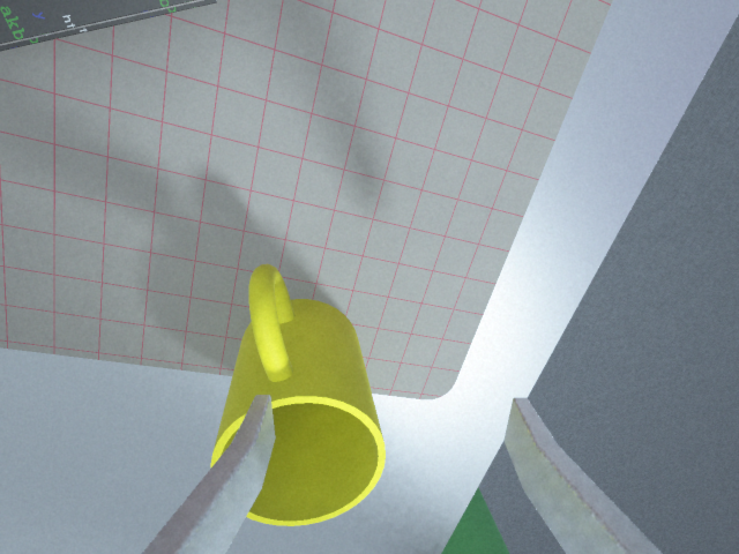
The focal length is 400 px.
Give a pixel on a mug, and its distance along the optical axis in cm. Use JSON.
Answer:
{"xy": [307, 435], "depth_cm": 21.1}

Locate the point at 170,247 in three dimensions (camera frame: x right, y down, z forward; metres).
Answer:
(-0.098, -0.014, 0.196)

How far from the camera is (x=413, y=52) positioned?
18.0cm

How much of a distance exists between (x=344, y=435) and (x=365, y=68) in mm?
176

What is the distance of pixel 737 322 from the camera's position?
1.15m

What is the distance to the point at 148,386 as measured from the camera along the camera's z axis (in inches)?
8.79

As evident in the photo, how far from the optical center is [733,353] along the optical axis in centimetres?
120.0

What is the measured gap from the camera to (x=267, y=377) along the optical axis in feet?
0.51

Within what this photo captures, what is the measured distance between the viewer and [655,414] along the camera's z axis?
124.9 cm

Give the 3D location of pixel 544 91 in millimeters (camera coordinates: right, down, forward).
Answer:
(86, -91, 196)

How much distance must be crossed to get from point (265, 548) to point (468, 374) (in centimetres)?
19.6

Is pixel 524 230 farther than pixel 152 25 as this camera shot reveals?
Yes

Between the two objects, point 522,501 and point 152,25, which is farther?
point 522,501

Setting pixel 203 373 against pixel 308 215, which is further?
pixel 203 373

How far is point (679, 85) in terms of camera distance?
0.21 meters

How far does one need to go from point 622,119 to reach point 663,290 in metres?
1.08

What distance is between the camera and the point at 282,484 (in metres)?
0.18

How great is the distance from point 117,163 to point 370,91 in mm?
119
